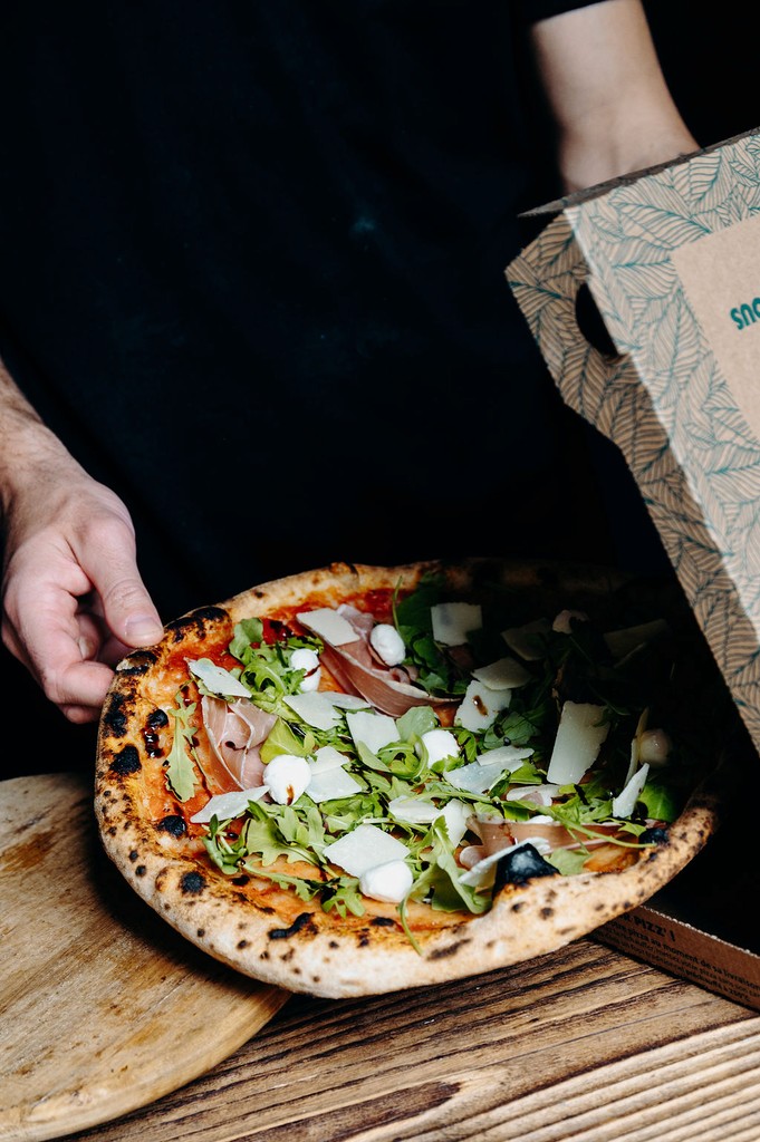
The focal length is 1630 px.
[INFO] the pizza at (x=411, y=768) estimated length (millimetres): 307
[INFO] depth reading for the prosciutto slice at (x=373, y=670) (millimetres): 866
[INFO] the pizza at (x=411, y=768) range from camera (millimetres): 799
